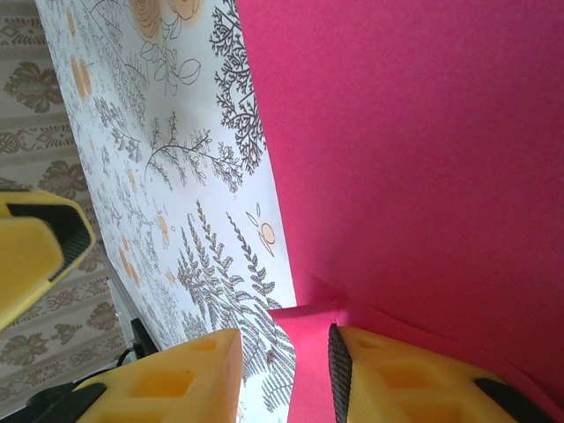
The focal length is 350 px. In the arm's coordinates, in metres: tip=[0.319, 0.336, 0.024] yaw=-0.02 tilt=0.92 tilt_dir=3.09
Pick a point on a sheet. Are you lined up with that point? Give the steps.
Sheet: at (157, 90)
Going straight down, the gripper lands at: (301, 334)
Offset right in the picture ≈ -0.114 m
Offset up in the picture ≈ 0.060 m
Picture right, in the arm's axes = (cos(yaw), sin(yaw)) = (cos(-0.02), sin(-0.02)) = (1.000, -0.020)
Picture up, in the arm's axes = (-sin(yaw), cos(yaw)) = (0.020, 1.000)
Move = offset right · picture right + offset up · picture up = -0.114 · (1.000, -0.020) + 0.060 · (0.020, 1.000) = (-0.113, 0.062) m
New position = tip + move = (0.319, 0.336) + (-0.113, 0.062) = (0.206, 0.398) m
Length of the move = √((-0.113)² + 0.062²) = 0.129 m
Lined up (within 0.02 m)? 0.129 ≥ 0.02, so no
